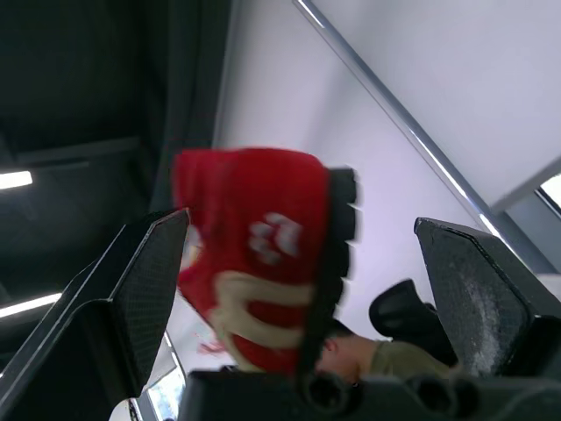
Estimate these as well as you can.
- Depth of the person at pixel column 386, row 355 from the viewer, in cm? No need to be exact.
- 83 cm.
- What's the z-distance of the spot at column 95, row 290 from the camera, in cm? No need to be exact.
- 6 cm.
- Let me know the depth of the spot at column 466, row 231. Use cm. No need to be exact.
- 8 cm.
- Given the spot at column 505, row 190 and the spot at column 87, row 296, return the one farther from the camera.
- The spot at column 505, row 190.
